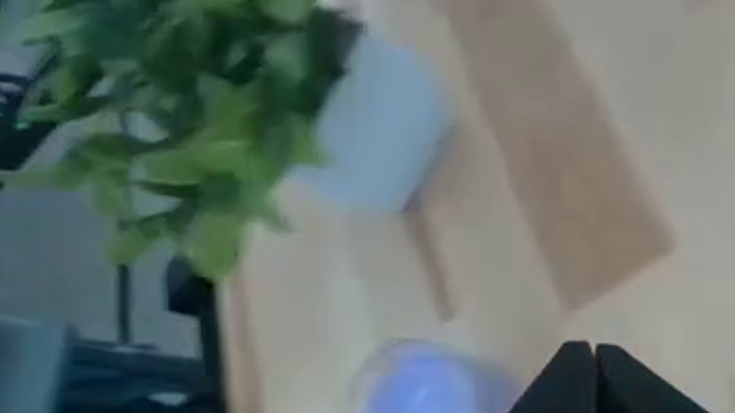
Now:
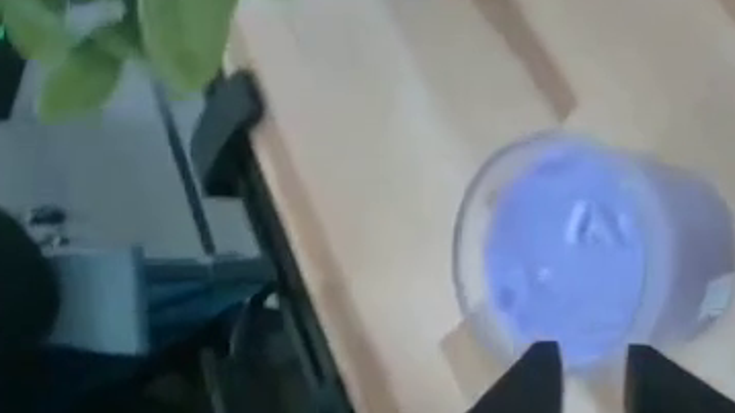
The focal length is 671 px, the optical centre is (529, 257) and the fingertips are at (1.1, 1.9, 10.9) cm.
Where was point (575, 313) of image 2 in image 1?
out of view
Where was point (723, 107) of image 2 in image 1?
[539, 340]
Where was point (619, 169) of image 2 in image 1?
[454, 372]
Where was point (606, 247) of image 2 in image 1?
out of view
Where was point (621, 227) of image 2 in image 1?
[447, 408]
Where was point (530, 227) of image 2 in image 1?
[396, 396]
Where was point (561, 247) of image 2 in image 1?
out of view
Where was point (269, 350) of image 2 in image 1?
out of view
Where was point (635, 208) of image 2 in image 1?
[459, 399]
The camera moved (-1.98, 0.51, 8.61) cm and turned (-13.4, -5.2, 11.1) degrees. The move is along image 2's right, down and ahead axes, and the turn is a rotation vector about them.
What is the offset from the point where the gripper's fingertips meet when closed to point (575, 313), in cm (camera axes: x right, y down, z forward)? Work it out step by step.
Match in image 1: out of view, so can't triangulate
Estimated depth ≈ 14.4 cm
Right of the camera = (x − centre x) × depth ÷ focal length = (575 − 529) × 14.4 ÷ 671 = 1.0 cm
Down from the camera = (y − centre y) × depth ÷ focal length = (313 − 257) × 14.4 ÷ 671 = 1.2 cm
Offset = (right, down, depth) − fingertips = (1.0, 1.2, 14.4) − (1.1, 1.9, 10.9) = (-0.1, -0.7, 3.5) cm
Between the fingers? no
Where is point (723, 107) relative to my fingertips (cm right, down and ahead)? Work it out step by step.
Match in image 1: (539, 340)
Lens distortion: small
With the camera's turn undone = (539, 340) rotated by (13.4, 5.2, -11.1) degrees = (601, 174)
Shift in x = 601 − 723 = -122 px
Pixels from centre = 601 − 529 = 72 px
Depth = (focal length × move right − pixels from centre × move ahead) ÷ shift = (671 × (-1.98) − 72 × 8.61) ÷ (-122) = (-1328.58 − 619.92) ÷ (-122) = -1948.5 ÷ (-122) = 16.0 cm
Right of the camera = (x − centre x) × depth ÷ focal length = (723 − 529) × 16.0 ÷ 671 = 4.6 cm
Down from the camera = (y − centre y) × depth ÷ focal length = (107 − 257) × 16.0 ÷ 671 = -3.6 cm
Offset = (right, down, depth) − fingertips = (4.6, -3.6, 16.0) − (1.1, 1.9, 10.9) = (3.5, -5.5, 5.1) cm
Between the fingers? no
